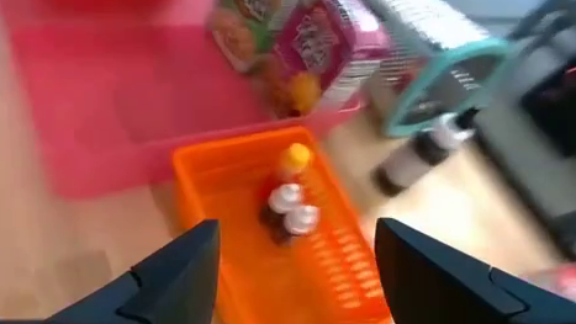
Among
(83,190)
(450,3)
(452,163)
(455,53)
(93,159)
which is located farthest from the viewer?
(450,3)

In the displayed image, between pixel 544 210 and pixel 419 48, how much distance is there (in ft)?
0.855

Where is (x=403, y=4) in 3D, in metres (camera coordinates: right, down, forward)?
(0.118, -0.162, 0.418)

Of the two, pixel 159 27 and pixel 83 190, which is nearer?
pixel 83 190

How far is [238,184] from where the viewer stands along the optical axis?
0.317 meters

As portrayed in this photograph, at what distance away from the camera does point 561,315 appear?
0.193 feet

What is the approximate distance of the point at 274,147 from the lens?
11.97 inches

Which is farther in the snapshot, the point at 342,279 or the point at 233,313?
the point at 342,279

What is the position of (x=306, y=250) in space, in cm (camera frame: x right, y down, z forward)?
(1.4, 7.0, 31.6)

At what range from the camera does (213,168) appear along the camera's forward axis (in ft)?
0.927

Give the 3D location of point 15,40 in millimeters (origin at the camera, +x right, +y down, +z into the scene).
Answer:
(-216, -97, 307)

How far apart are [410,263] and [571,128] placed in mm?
2874

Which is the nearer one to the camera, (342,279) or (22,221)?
(22,221)

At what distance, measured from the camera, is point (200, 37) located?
0.403 metres

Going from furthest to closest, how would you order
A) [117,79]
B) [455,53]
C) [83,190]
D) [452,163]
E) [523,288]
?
1. [452,163]
2. [455,53]
3. [117,79]
4. [83,190]
5. [523,288]

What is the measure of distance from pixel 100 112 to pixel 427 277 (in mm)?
292

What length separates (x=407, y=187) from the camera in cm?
38.7

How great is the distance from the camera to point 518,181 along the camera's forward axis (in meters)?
0.491

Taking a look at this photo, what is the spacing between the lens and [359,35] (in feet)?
0.950

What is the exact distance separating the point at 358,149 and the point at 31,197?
29.3cm

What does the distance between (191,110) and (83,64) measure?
9.5 cm

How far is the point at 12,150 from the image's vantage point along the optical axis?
0.853ft

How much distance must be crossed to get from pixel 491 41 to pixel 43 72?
1.306 feet
